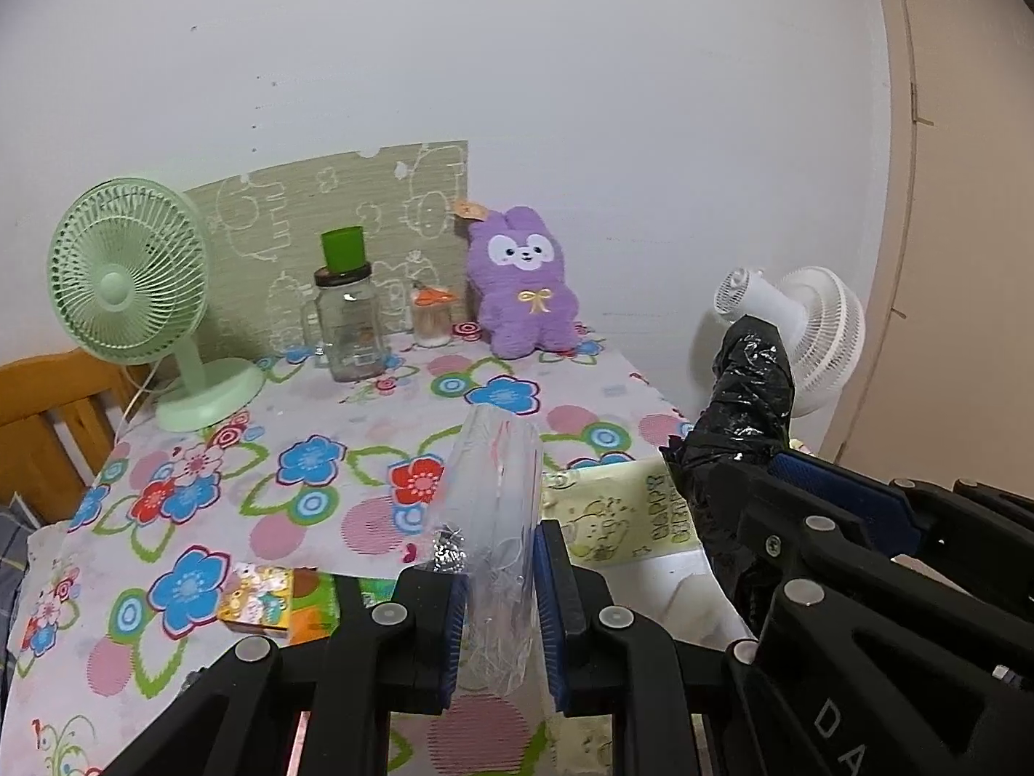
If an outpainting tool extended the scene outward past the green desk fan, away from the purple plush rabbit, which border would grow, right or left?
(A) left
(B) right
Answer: A
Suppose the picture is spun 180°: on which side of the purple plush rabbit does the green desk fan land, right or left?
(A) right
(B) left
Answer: A
